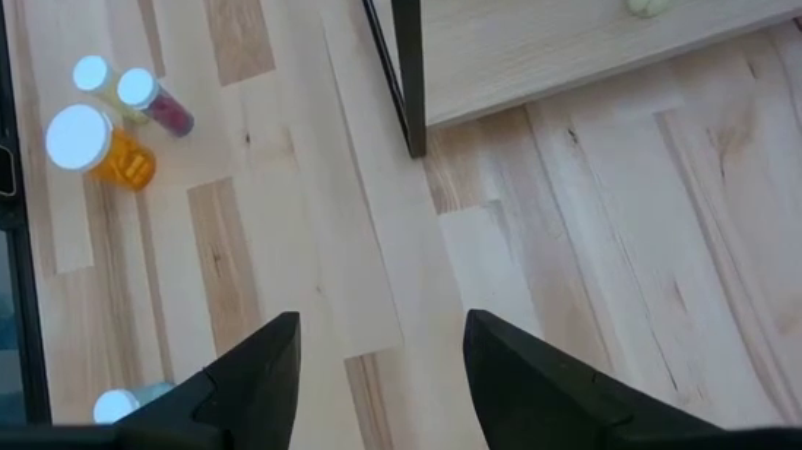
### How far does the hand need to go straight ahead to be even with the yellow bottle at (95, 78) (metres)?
0.246 m

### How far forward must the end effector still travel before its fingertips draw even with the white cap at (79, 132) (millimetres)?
224 mm

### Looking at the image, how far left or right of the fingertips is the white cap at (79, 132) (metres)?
left: 0.186 m

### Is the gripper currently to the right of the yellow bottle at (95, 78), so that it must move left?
yes

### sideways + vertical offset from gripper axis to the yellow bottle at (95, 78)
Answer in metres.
left: 0.180 m, up: 0.052 m

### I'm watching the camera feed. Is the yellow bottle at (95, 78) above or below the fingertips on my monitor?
above

